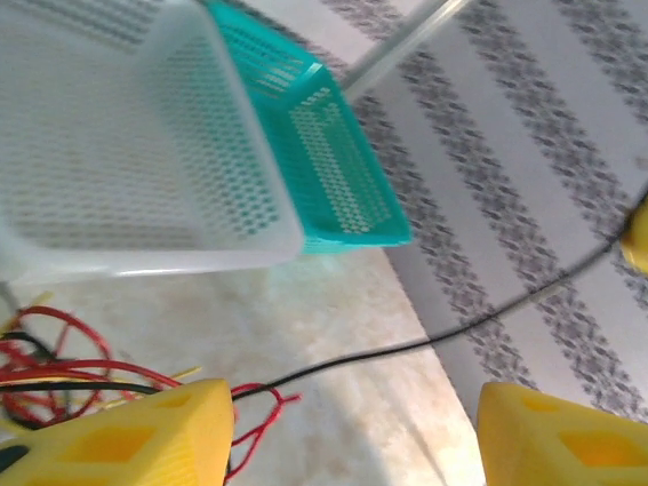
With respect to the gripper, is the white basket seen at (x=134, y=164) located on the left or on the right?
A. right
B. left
B
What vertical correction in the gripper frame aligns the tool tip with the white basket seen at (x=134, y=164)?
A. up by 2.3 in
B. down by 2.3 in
B
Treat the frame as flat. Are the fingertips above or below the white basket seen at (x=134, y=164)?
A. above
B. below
B
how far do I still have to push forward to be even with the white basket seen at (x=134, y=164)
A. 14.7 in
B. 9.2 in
A
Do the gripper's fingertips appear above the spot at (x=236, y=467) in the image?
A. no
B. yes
B
